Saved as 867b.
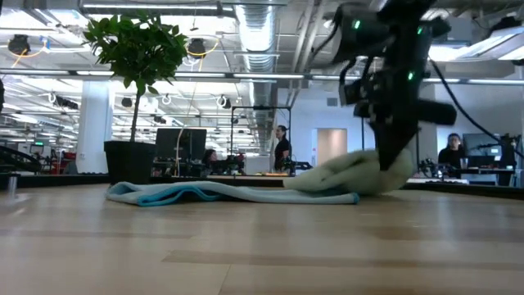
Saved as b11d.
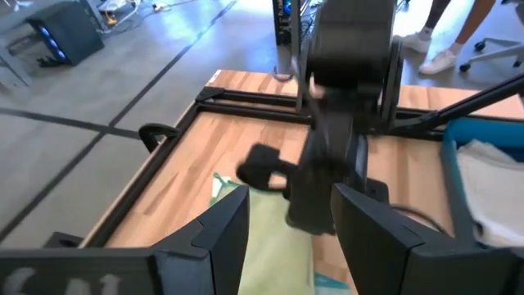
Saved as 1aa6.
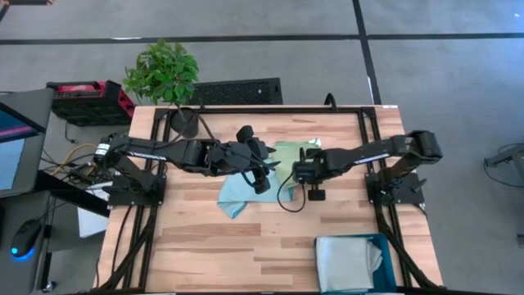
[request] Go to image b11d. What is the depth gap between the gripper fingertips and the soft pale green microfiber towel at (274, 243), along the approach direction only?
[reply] 0.258 m.
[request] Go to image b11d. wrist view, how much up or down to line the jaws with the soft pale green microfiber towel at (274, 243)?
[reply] Down: 0.234 m.
